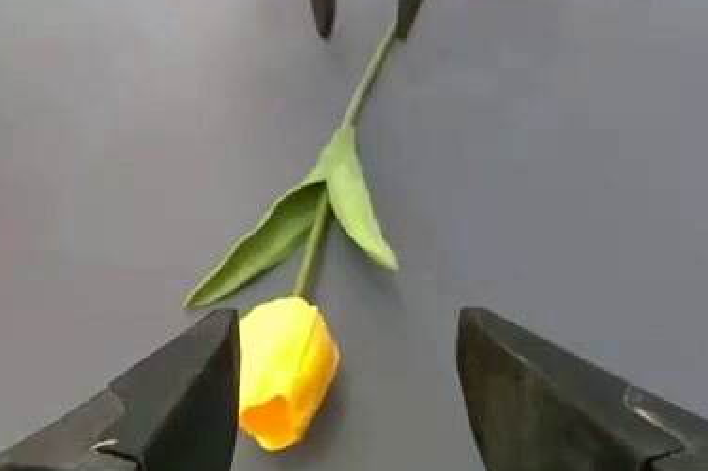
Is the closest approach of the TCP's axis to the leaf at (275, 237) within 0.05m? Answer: yep
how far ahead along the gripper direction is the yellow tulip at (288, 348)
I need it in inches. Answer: around 2.6in
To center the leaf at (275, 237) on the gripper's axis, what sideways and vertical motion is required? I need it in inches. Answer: left 0.7in; down 1.3in
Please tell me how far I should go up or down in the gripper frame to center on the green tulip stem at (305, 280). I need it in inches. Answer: down 1.8in
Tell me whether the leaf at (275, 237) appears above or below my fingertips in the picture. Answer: above
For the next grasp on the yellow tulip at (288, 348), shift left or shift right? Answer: left
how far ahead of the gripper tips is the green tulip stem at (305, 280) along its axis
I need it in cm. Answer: around 12.6cm
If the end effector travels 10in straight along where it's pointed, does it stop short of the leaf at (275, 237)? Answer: nope
